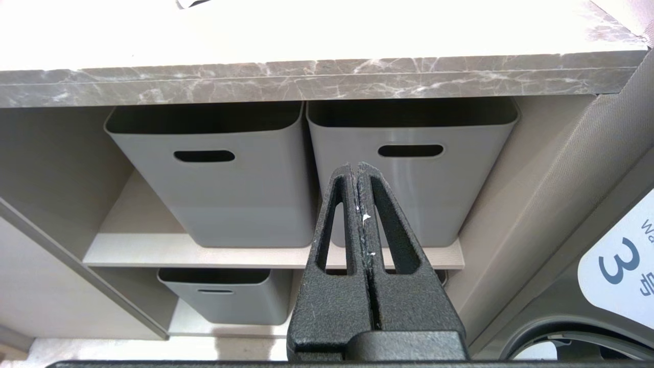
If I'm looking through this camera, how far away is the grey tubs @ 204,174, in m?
0.45 m

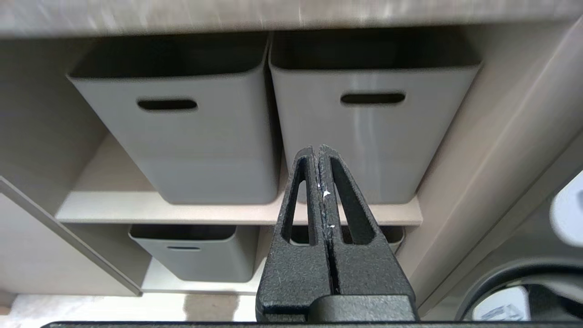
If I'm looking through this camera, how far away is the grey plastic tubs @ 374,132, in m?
0.40 m

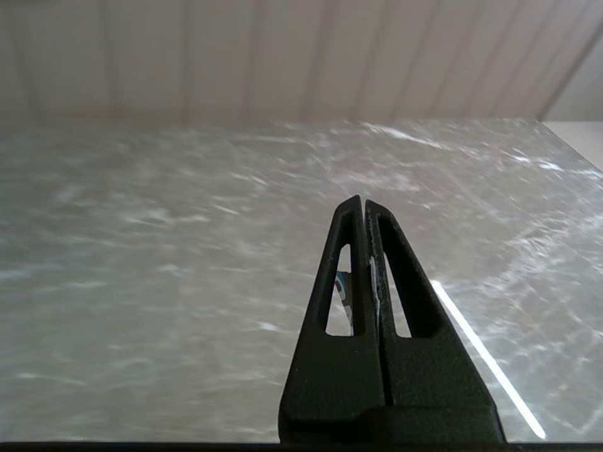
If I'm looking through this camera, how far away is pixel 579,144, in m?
0.73 m

